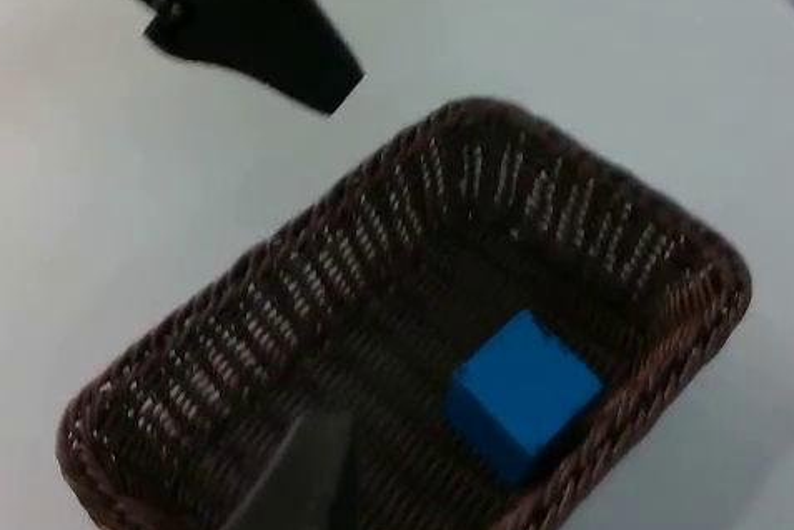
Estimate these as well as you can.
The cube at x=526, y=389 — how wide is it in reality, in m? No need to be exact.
0.06m

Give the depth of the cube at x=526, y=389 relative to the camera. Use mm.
452mm

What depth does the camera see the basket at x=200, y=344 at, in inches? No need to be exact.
19in

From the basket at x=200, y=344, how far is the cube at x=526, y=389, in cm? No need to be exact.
15cm

